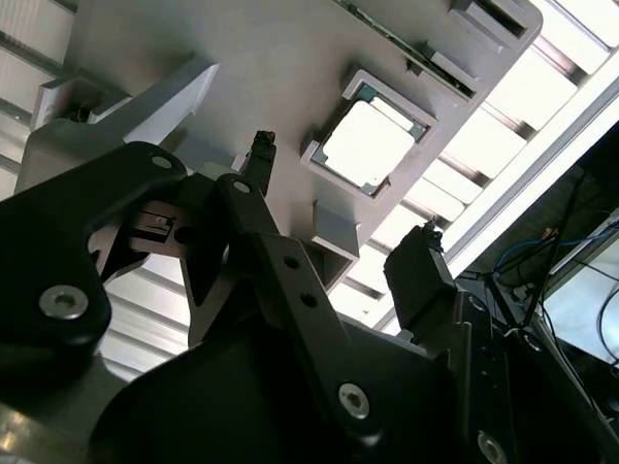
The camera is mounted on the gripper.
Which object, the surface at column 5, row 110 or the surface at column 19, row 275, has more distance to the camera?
The surface at column 5, row 110
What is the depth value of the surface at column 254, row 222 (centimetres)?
Approximately 9.9 centimetres
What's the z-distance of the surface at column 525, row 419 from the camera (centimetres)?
Approximately 9.5 centimetres
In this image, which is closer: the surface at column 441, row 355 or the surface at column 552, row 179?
The surface at column 441, row 355
